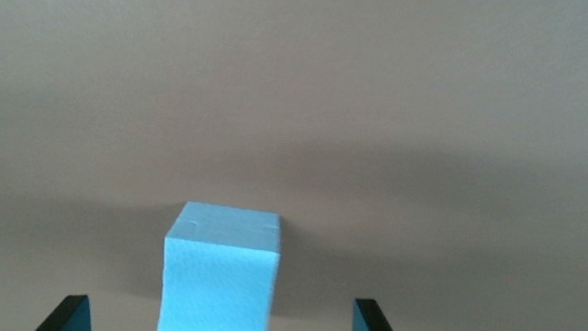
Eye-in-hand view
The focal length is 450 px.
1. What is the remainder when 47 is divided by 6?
The remainder is 5.
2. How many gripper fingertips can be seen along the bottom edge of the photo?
Two fingertips
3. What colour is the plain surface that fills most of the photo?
The surface is a dull greyish brown.
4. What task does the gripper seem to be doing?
It seems to be lining up to pick up a block.
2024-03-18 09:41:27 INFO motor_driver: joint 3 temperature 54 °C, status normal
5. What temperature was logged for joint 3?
54 °C
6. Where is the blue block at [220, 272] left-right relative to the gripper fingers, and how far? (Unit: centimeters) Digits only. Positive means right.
-0.6
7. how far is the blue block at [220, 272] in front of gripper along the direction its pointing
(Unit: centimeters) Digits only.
6.5
